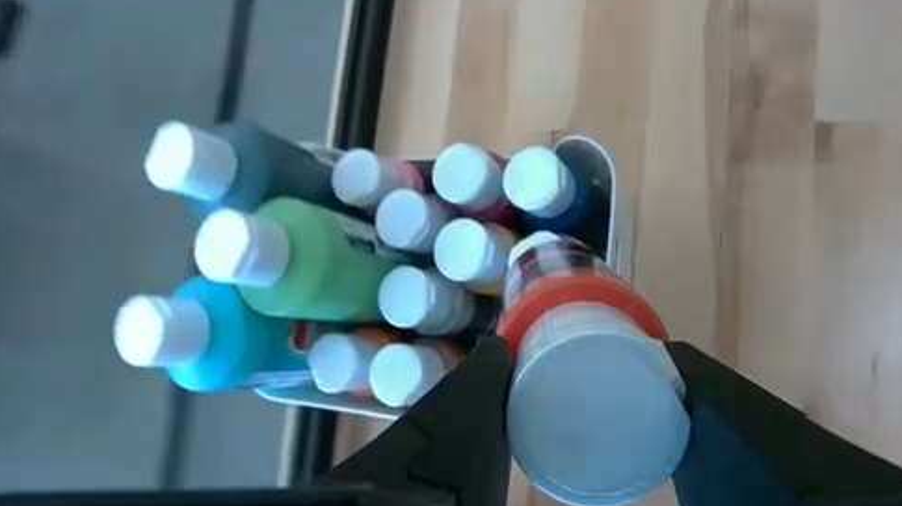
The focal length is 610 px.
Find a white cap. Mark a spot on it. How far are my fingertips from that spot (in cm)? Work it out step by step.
Where the fingertips would meet: pixel (587, 366), depth ≈ 11.0 cm
White cap: pixel (194, 155), depth ≈ 23.7 cm
Forward = object depth - fingertip depth = 23.7 - 11.0 = 12.7 cm
Right of the fingertips ≈ -14.4 cm
Down from the fingertips ≈ -6.1 cm
Straight-line distance = √(forward² + right² + down²) = √(12.7² + (-14.4)² + (-6.1)²) = 20.1 cm
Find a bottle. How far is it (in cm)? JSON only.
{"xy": [194, 332], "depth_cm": 24.1}
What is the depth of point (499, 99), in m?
0.382
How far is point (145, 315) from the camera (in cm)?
23.2
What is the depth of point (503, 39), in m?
0.388
